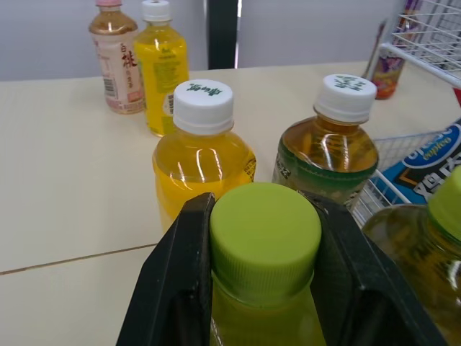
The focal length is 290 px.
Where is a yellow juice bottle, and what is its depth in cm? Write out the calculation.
Location: (160, 48)
Opposite edges: (139, 70), (186, 62)
Apparent size = √((186 − 139)² + (70 − 62)²) = 48 px
True size ≈ 5.5 cm
Depth = focal length × true size / apparent size = 290 × 5.5 / 48 = 33.2 cm
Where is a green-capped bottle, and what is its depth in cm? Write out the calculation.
Location: (327, 158)
Opposite edges: (297, 123), (376, 149)
Apparent size = √((376 − 297)² + (149 − 123)²) = 83 px
True size ≈ 5.1 cm
Depth = focal length × true size / apparent size = 290 × 5.1 / 83 = 17.8 cm
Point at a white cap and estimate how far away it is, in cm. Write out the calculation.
Location: (344, 100)
Opposite edges: (321, 90), (371, 106)
Apparent size = √((371 − 321)² + (106 − 90)²) = 52 px
True size ≈ 2.8 cm
Depth = focal length × true size / apparent size = 290 × 2.8 / 52 = 15.6 cm
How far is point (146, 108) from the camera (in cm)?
36.4
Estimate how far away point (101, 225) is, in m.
0.27
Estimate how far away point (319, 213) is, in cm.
8.0
